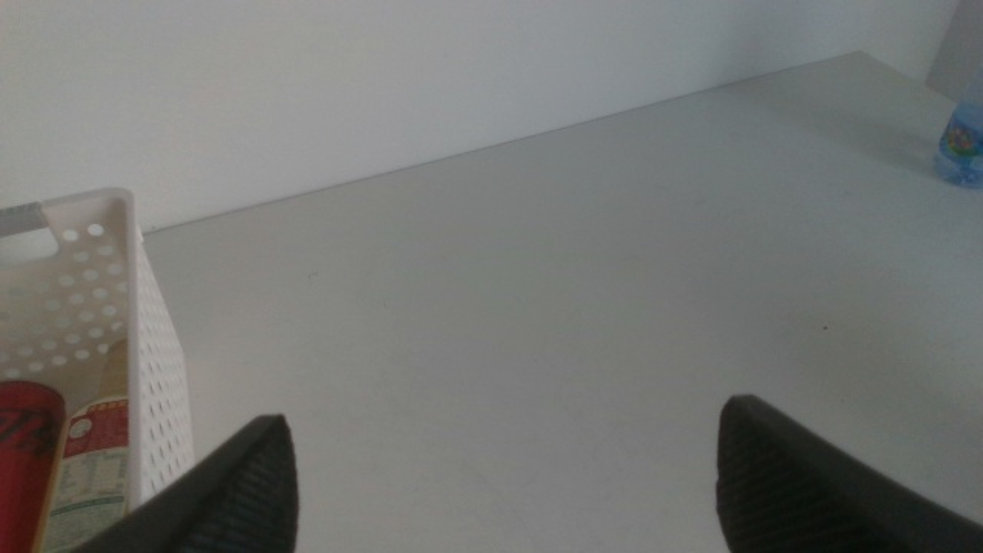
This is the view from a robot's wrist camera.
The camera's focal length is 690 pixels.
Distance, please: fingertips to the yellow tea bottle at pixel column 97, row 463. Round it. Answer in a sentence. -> The yellow tea bottle at pixel column 97, row 463 lies roughly 32 centimeters from the fingertips.
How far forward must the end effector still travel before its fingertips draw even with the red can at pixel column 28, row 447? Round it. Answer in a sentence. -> Along the gripper's pointing direction, the red can at pixel column 28, row 447 lies ahead of the fingertips by 24 centimeters.
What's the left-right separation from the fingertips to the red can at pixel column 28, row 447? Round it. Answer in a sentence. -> Seen from the wrist camera, the red can at pixel column 28, row 447 is offset from the fingertips by 27 centimeters left.
